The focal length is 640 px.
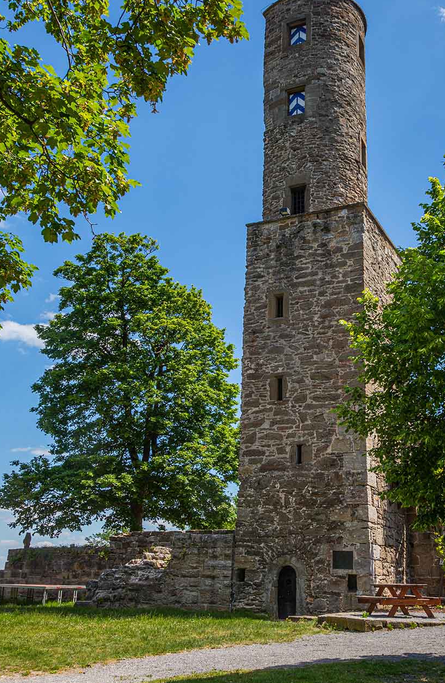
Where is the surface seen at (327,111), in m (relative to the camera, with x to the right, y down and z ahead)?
(3.39, -7.40, 20.97)

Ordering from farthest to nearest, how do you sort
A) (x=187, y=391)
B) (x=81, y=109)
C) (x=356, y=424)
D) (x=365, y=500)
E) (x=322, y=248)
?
(x=187, y=391) > (x=322, y=248) > (x=365, y=500) > (x=356, y=424) > (x=81, y=109)

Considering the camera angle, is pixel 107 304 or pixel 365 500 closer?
pixel 365 500

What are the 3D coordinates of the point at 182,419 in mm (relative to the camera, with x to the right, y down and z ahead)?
(-1386, 2754, 22605)

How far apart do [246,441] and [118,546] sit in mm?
4670

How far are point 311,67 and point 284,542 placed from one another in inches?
593

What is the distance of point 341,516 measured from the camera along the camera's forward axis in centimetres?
1643

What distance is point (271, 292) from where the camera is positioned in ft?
64.3

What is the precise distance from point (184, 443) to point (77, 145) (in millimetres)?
16341

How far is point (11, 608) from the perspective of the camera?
16.2 meters

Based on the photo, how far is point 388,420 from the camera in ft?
30.6

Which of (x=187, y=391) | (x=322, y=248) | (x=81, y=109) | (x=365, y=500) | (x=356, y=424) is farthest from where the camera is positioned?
(x=187, y=391)

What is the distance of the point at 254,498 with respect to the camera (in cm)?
1767

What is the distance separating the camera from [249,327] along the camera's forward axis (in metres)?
19.5

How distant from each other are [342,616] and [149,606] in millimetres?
5505

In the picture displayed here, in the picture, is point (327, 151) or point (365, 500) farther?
point (327, 151)

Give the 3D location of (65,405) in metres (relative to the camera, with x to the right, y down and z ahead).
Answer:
(-5.50, 2.27, 22.61)

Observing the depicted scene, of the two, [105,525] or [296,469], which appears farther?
[105,525]

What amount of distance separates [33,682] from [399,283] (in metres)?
7.82

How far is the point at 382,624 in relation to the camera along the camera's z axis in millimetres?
12729

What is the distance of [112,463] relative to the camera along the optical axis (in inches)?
849

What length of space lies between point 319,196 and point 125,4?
14.7m

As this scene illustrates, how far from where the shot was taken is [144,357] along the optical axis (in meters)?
23.1
